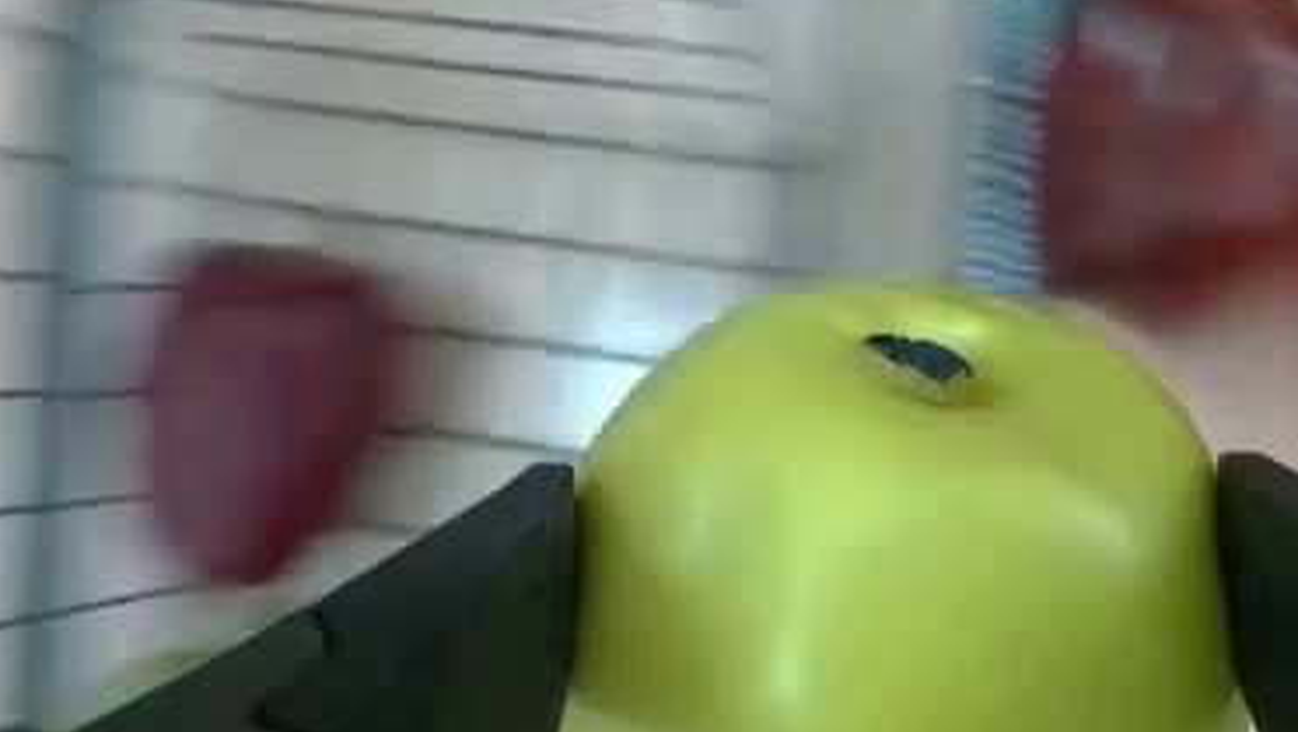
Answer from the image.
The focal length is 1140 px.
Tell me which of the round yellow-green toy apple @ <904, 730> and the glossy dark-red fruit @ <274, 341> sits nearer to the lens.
The round yellow-green toy apple.
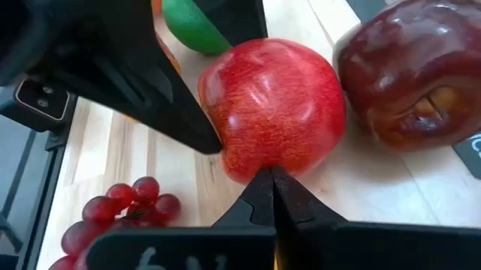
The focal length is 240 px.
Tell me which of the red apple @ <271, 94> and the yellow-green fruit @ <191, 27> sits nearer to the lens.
The red apple.
